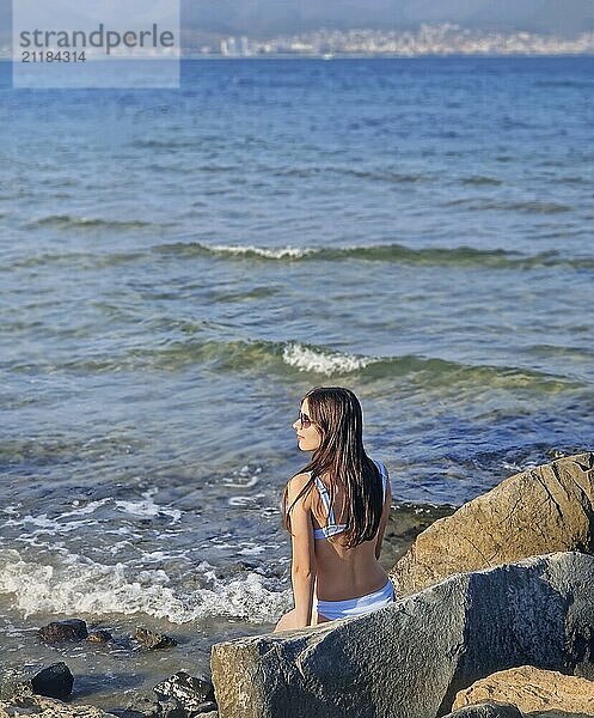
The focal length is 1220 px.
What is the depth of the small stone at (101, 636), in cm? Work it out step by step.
Opposite edges: (87, 635), (112, 638)
Real size ≈ 14.8 cm
Size in the image = sqrt((112 - 87)^2 + (638 - 635)^2) = 25 px
Depth = focal length * real size / size in the image = 1220 * 14.8 / 25 = 722.2 cm
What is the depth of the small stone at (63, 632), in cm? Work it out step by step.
Opposite edges: (38, 633), (87, 628)
Real size ≈ 28.8 cm
Size in the image = sqrt((87 - 38)^2 + (633 - 628)^2) = 49 px
Depth = focal length * real size / size in the image = 1220 * 28.8 / 49 = 717.1 cm
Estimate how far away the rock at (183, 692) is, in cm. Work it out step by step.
Opposite edges: (161, 681), (214, 706)
Real size ≈ 29.2 cm
Size in the image = sqrt((214 - 161)^2 + (706 - 681)^2) = 59 px
Depth = focal length * real size / size in the image = 1220 * 29.2 / 59 = 603.8 cm
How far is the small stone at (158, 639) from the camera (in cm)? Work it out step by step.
Opposite edges: (135, 632), (176, 646)
Real size ≈ 24.3 cm
Size in the image = sqrt((176 - 135)^2 + (646 - 632)^2) = 43 px
Depth = focal length * real size / size in the image = 1220 * 24.3 / 43 = 689.4 cm
